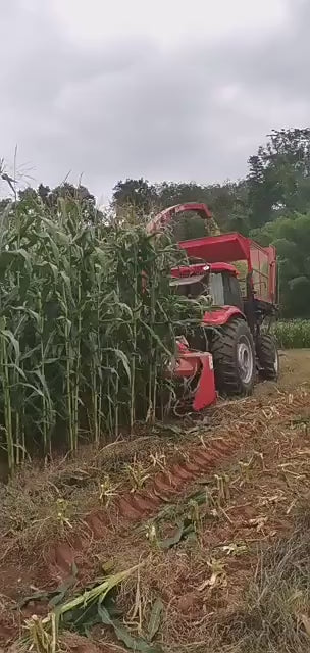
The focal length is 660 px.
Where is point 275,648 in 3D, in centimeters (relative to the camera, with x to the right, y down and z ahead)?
(35, 94, 192)

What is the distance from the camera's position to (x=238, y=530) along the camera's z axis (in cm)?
297

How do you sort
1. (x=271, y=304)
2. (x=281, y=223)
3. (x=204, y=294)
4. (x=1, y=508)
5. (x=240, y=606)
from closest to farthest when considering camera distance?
(x=240, y=606), (x=1, y=508), (x=204, y=294), (x=271, y=304), (x=281, y=223)

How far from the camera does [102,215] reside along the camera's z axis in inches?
197

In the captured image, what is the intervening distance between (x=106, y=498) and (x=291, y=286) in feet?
65.7

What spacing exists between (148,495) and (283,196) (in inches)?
1599

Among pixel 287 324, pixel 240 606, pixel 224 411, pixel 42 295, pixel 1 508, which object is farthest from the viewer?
pixel 287 324

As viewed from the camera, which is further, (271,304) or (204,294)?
(271,304)

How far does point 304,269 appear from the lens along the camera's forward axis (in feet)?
75.9

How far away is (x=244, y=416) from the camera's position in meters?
5.81

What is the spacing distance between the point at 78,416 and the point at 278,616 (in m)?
2.96

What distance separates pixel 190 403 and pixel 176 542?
285 cm

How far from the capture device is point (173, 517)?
127 inches

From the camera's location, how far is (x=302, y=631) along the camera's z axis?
6.41 feet

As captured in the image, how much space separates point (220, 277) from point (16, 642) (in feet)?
19.2

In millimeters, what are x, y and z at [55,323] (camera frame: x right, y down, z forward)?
(-648, -17, 4293)

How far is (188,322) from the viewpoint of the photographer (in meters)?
5.48

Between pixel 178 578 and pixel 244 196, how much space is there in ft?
150

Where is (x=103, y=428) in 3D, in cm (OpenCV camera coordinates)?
(-39, 78, 505)

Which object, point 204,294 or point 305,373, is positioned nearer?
point 204,294

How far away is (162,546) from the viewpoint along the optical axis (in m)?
2.79

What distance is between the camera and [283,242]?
76.7ft

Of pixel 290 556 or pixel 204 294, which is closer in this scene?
pixel 290 556
